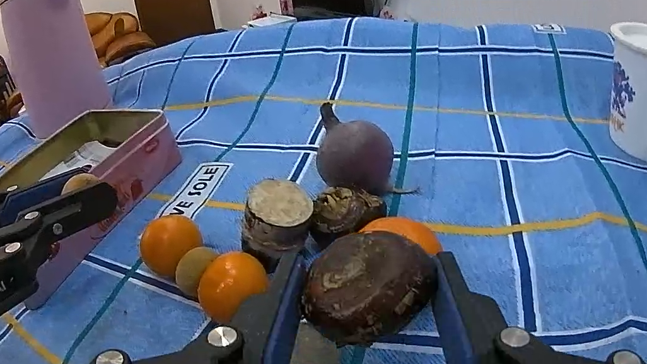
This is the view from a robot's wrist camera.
Query: If this photo were converted to a disparity image with closer points shown lighter, which would be lighter, the dark brown fruit at pixel (368, 284) or the dark rough-shelled fruit at pixel (344, 211)?
Result: the dark brown fruit
Query: If a visual-servo error is the small greenish-brown fruit at pixel (197, 258)'s pixel position minus the dark rough-shelled fruit at pixel (344, 211)'s, does the x part of that error point right or left?
Result: left
Query: From the camera, which is not to the left of the other, the small greenish-brown fruit at pixel (197, 258) or the dark rough-shelled fruit at pixel (344, 211)?
Result: the dark rough-shelled fruit
